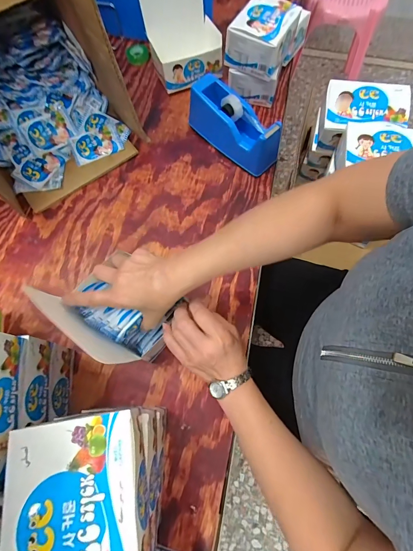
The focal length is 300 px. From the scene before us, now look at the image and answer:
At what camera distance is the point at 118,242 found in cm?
57.3

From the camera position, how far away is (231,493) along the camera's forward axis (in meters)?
0.97

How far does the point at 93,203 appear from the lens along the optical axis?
60.7cm

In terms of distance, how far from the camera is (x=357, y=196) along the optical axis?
285 mm

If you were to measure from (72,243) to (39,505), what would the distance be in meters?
0.43

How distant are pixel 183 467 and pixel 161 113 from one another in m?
0.70

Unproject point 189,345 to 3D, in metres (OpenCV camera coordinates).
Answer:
(-0.022, 0.085, 0.376)

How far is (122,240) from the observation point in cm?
57.4

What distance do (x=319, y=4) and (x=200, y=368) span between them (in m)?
1.52

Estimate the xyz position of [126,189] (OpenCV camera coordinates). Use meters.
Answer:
(-0.165, -0.179, 0.612)

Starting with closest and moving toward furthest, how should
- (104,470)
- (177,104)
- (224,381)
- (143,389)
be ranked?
(104,470) < (224,381) < (143,389) < (177,104)

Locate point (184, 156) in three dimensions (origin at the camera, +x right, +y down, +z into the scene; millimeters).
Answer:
(-49, -261, 643)

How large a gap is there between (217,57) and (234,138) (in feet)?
0.86

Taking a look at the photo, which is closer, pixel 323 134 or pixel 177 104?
pixel 323 134

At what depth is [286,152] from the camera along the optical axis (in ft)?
4.76

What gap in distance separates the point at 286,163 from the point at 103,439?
1396mm

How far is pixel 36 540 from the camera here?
24.1 cm

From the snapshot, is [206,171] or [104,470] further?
[206,171]

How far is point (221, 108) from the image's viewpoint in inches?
22.82

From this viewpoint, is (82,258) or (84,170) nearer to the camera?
(82,258)

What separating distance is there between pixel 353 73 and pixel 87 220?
1.72 meters

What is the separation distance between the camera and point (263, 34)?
22.13 inches

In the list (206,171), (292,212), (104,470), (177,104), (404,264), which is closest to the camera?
(404,264)
